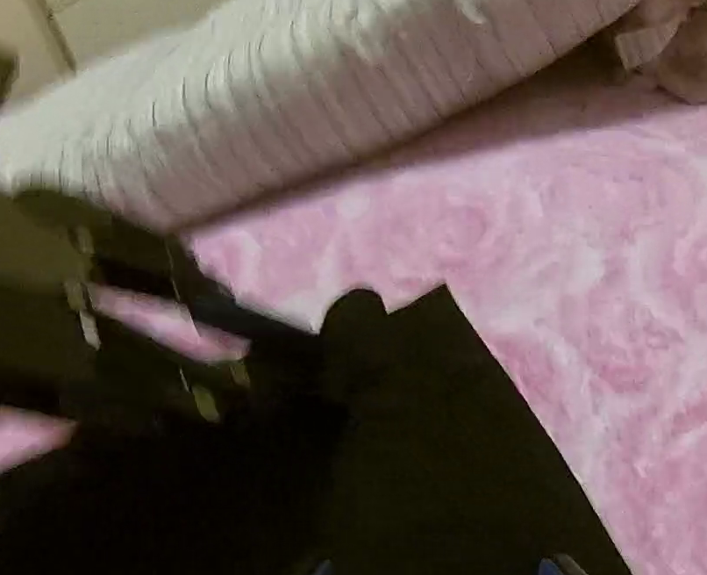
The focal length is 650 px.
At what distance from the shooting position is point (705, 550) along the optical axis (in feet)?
0.56

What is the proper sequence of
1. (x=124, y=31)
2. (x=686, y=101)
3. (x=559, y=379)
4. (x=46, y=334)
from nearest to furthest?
(x=46, y=334), (x=559, y=379), (x=686, y=101), (x=124, y=31)

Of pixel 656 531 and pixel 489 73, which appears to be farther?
pixel 489 73

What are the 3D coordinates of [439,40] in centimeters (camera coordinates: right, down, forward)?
(5.4, -17.1, 42.6)

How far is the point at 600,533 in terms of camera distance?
0.19 meters

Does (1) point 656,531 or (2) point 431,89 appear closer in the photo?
(1) point 656,531

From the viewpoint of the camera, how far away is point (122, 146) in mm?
485

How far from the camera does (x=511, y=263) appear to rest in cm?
32.8

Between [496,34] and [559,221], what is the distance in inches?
6.33

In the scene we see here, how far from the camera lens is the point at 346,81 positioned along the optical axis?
444 mm

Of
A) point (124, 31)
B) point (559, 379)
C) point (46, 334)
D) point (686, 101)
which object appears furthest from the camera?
point (124, 31)

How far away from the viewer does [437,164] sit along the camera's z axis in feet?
1.48

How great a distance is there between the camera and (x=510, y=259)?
1.088ft

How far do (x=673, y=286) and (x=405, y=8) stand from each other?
259 millimetres

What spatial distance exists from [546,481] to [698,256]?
0.14 metres

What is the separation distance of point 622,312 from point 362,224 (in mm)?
194

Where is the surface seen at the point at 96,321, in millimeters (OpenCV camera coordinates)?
(-81, 8, 196)

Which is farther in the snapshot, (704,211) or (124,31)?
(124,31)

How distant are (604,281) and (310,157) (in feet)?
0.85

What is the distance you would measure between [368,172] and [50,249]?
29.9 centimetres

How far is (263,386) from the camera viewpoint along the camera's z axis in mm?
226

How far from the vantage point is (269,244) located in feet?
1.46

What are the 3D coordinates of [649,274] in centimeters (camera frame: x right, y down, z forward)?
(13.6, -1.0, 28.3)
